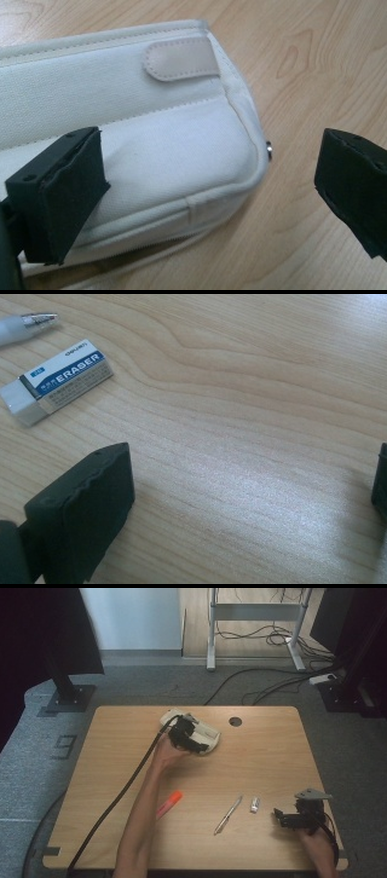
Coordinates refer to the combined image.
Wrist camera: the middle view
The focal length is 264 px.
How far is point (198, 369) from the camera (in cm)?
12.8
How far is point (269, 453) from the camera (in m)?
0.11
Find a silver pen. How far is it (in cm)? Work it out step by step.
Location: (10, 331)
Opposite edges: (10, 316), (18, 341)
Size in the image = √((18 - 10)² + (341 - 316)²) = 26 px
Physical size ≈ 1.2 cm
Distance = focal length · physical size / size in the image = 264 · 1.2 / 26 = 12.2 cm
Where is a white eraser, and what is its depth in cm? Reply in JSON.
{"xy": [55, 378], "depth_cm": 11.2}
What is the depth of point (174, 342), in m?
0.14
